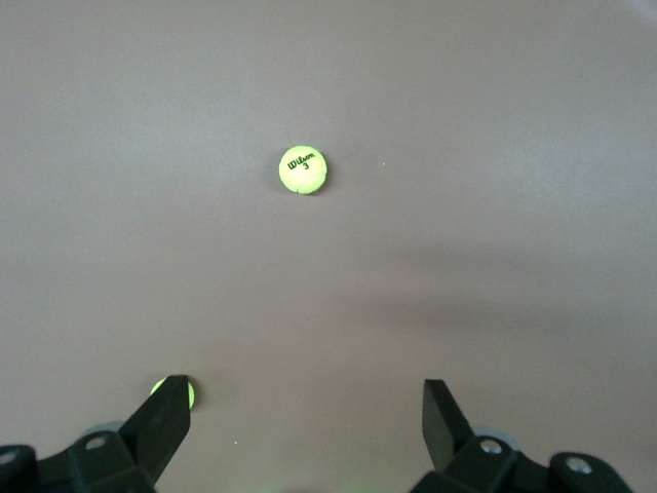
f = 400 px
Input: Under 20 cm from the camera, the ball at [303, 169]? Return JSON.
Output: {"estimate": false}
